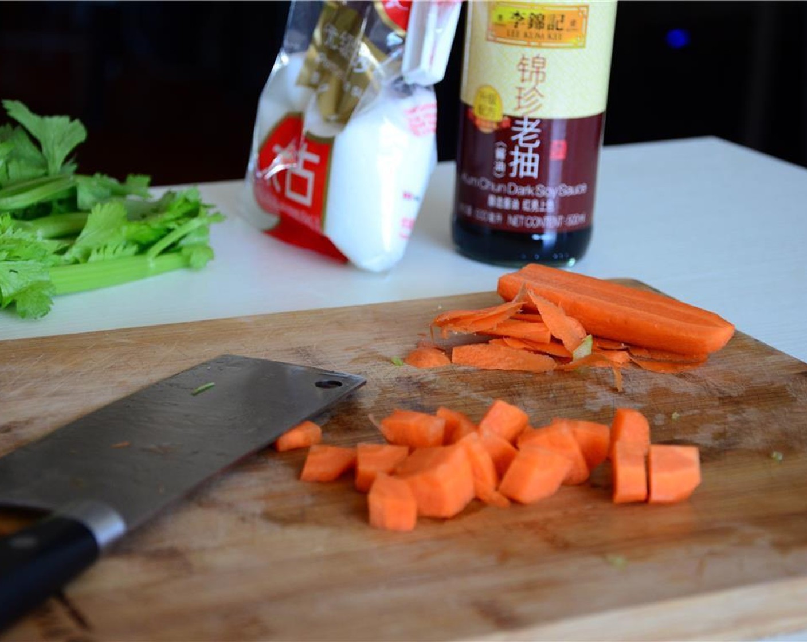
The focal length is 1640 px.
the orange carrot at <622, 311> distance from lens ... 792 millimeters
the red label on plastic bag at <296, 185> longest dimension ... 74 millimeters
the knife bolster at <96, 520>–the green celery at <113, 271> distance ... 269 millimeters
